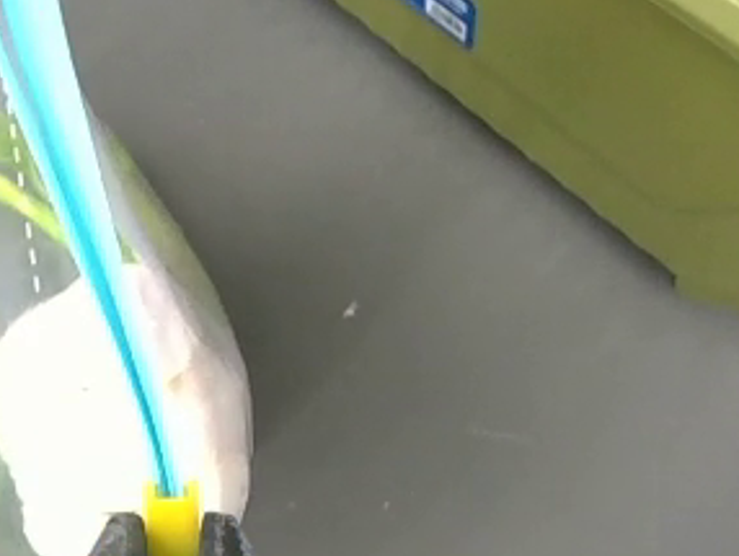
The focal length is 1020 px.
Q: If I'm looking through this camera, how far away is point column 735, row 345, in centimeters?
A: 40.2 centimeters.
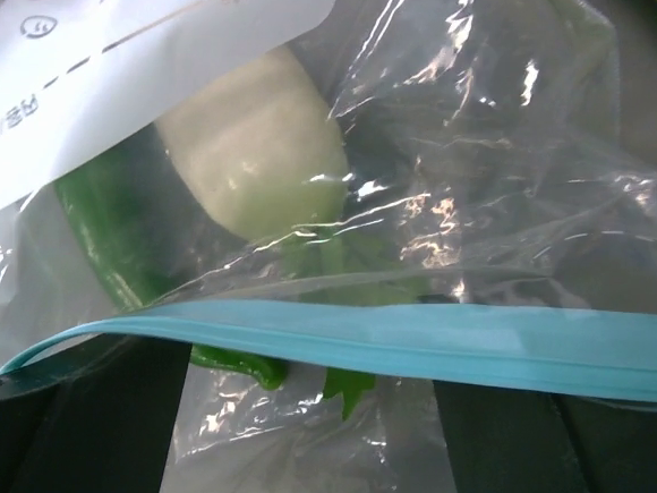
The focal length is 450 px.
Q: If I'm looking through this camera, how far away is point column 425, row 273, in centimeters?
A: 15.8 centimeters.
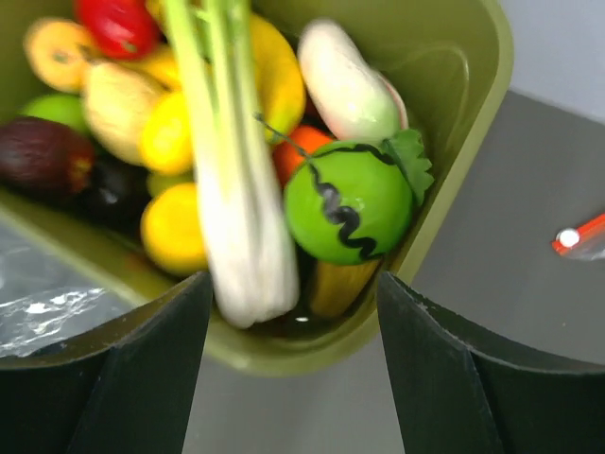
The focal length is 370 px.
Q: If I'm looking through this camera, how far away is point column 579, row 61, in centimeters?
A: 32.7 centimeters.
